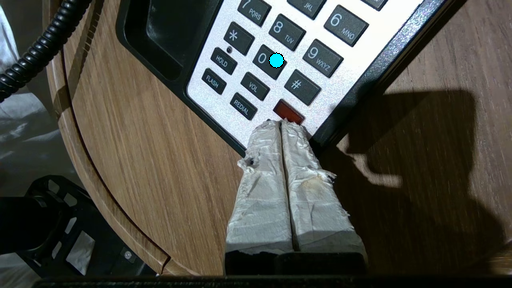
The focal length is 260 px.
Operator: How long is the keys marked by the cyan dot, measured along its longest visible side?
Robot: About 1.4cm
